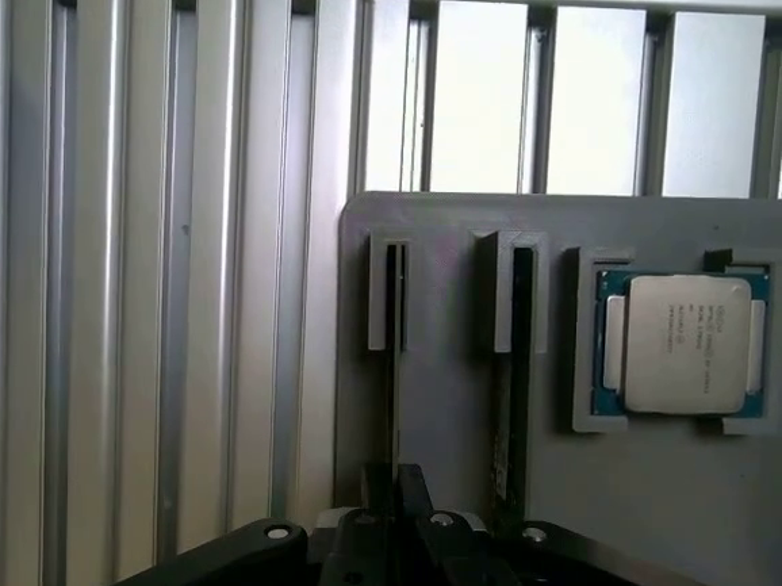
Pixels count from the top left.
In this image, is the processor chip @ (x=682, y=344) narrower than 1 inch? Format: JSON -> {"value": false}
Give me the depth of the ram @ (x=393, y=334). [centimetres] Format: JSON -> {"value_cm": 15.3}
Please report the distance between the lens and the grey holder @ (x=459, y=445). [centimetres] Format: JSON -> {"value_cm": 17.6}
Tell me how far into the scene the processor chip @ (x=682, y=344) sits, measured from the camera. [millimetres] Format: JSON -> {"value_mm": 159}
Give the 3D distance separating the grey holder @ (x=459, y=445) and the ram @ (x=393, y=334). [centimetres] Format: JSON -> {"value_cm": 4.9}
